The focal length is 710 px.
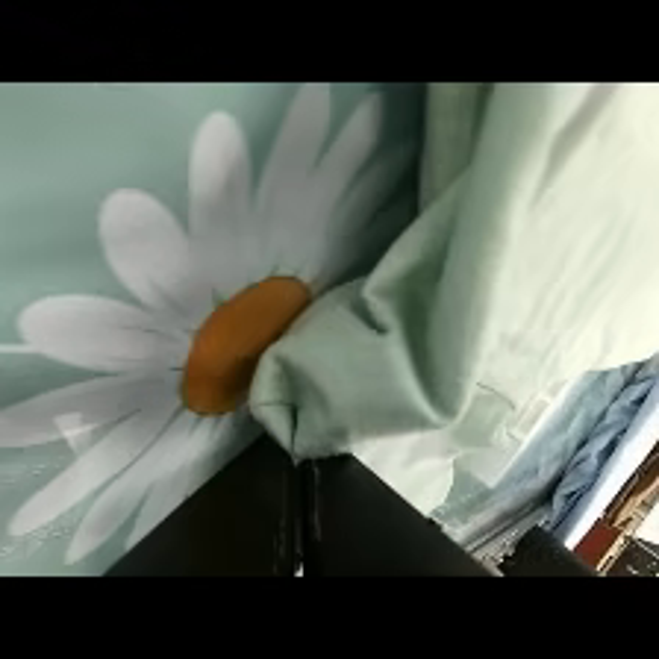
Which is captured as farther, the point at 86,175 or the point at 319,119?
the point at 319,119

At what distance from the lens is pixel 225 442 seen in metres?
0.180

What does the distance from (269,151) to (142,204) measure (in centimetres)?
2.8

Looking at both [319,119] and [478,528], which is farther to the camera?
[478,528]

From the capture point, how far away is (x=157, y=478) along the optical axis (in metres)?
0.167

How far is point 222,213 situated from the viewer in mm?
131

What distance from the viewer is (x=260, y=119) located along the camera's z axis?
0.124 meters

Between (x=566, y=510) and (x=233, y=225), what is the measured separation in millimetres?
660

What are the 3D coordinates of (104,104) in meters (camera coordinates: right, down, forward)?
(-0.029, -0.034, 0.100)

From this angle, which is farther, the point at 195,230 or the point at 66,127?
the point at 195,230

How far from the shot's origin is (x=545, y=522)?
695 millimetres

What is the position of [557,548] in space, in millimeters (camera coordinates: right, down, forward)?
(227, 189, 641)

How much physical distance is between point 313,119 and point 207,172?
0.026 metres

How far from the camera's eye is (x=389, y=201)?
0.171 m

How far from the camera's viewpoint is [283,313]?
0.538ft

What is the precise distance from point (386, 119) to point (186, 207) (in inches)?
2.09

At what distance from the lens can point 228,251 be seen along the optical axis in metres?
0.138

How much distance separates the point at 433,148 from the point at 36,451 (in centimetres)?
10.6

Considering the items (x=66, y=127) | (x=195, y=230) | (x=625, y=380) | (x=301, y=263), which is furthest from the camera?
(x=625, y=380)

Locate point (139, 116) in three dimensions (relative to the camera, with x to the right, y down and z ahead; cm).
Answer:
(-2.5, -3.4, 10.6)

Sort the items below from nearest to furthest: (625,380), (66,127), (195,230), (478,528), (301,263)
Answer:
(66,127)
(195,230)
(301,263)
(478,528)
(625,380)

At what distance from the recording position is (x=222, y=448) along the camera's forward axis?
0.595 ft

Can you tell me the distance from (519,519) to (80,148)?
0.601 m
